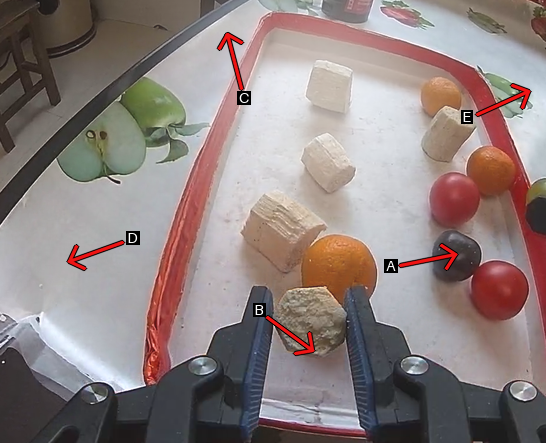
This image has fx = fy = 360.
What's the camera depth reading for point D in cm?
16.2 cm
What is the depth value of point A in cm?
17.2 cm
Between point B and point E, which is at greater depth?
Point E
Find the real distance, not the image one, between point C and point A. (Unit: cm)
24.3 cm
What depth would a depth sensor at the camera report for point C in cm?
27.4 cm
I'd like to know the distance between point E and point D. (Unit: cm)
48.5 cm
